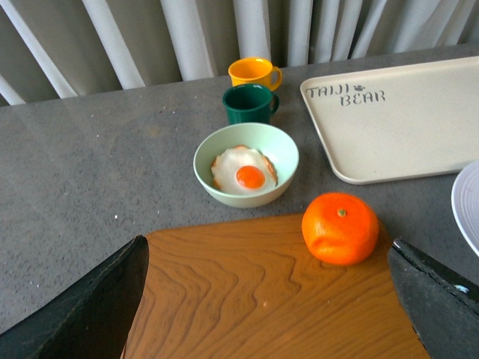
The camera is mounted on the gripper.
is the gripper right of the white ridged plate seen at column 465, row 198 Nope
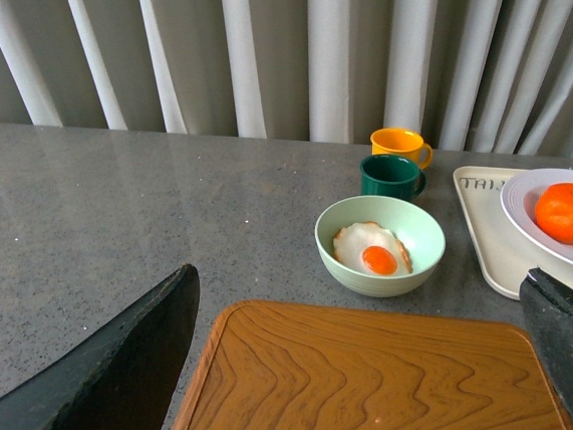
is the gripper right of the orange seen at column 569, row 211 Nope
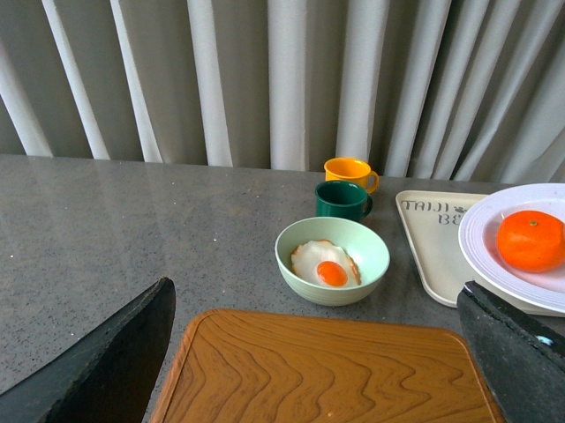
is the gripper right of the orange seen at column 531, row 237 Nope
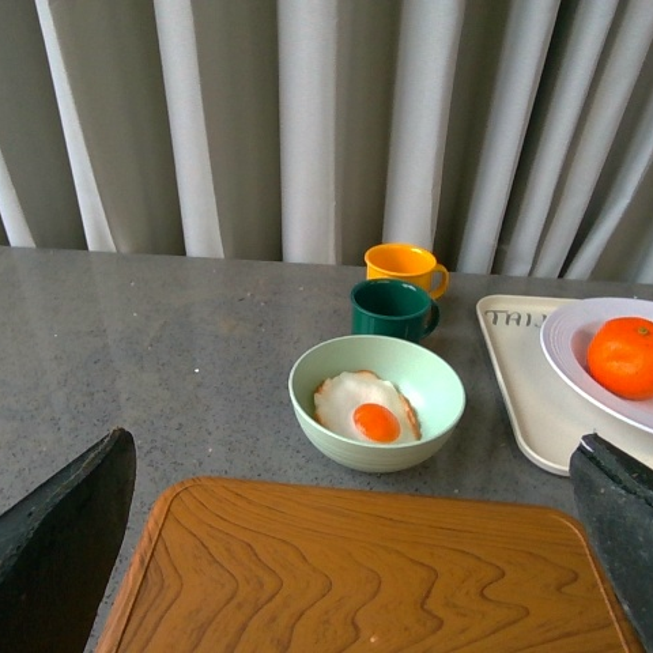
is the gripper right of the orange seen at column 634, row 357 Nope
